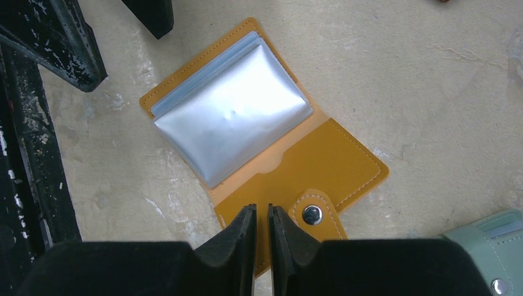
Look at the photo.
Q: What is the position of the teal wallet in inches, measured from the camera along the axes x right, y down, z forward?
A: (6.0, 2.4, 7.1)
